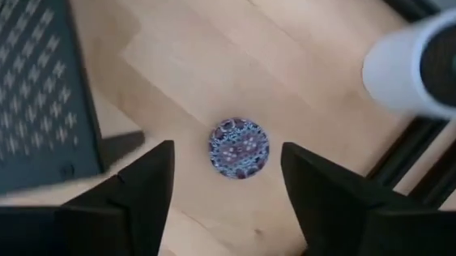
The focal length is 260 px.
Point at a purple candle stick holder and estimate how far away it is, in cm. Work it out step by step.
Position in the image: (237, 147)
Opposite edges: (239, 118), (239, 178)
Apparent size = 178 - 118 = 60 px
Actual size: about 6.1 cm
Depth = focal length * actual size / apparent size = 260 * 6.1 / 60 = 26.4 cm
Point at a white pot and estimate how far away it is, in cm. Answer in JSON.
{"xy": [417, 61], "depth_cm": 23.3}
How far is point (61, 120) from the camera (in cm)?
16.3
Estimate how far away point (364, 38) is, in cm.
30.1
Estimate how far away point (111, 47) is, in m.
0.294
